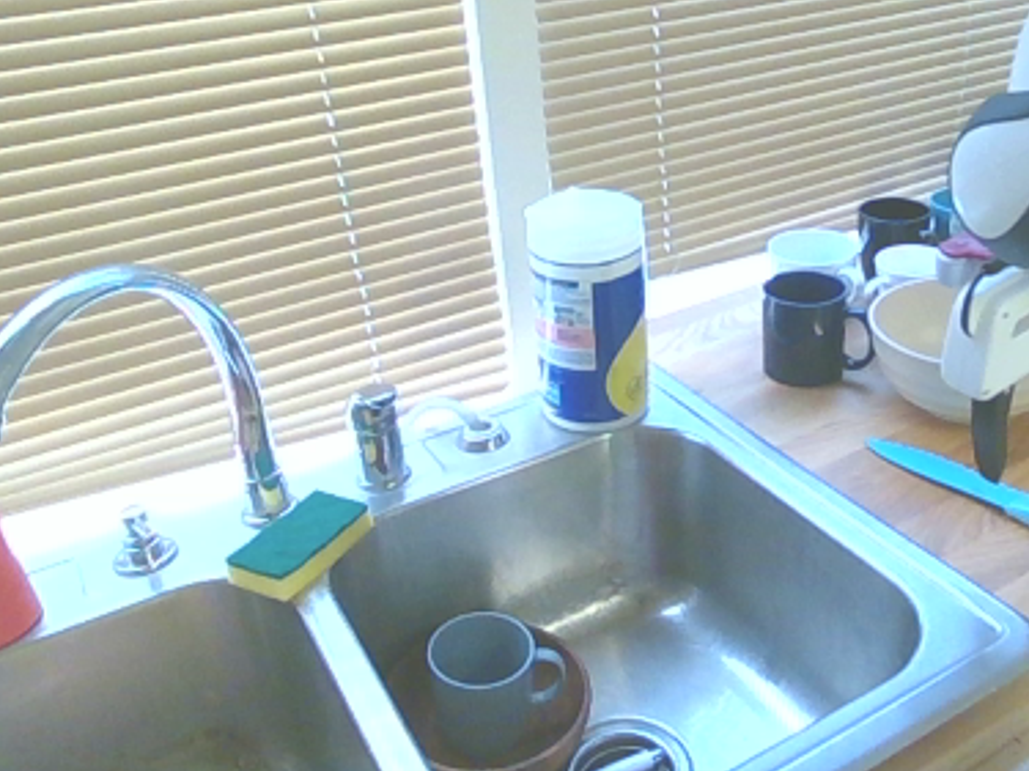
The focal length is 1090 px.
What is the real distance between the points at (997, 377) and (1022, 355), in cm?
2.8
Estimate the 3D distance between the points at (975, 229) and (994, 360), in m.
0.14
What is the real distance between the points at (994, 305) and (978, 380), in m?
0.05
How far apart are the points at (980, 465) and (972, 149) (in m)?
0.30
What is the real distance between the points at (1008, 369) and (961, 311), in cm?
6.5
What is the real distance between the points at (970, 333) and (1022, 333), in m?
0.04
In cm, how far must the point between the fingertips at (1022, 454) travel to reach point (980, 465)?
5.0
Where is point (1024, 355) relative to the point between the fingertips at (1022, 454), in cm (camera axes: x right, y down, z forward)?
-3.1, -8.3, -8.9
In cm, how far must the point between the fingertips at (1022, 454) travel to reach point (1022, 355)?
12.8
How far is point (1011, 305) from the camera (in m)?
0.71
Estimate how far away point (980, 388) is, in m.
0.73
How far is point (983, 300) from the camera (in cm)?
71.3
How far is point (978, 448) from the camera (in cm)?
80.3
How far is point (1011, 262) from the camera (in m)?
0.62
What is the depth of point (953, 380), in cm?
73.7
